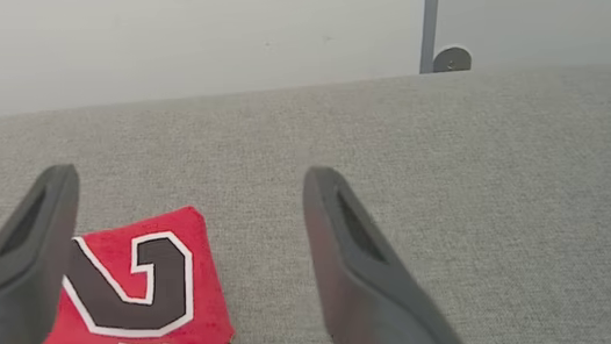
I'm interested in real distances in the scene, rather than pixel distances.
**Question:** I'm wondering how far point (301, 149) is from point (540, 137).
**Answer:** 0.144 m

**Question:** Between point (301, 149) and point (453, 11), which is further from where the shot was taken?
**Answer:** Point (453, 11)

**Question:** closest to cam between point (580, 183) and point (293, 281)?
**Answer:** Point (293, 281)

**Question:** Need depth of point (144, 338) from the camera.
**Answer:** 0.209 m

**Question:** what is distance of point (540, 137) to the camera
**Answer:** 0.383 m

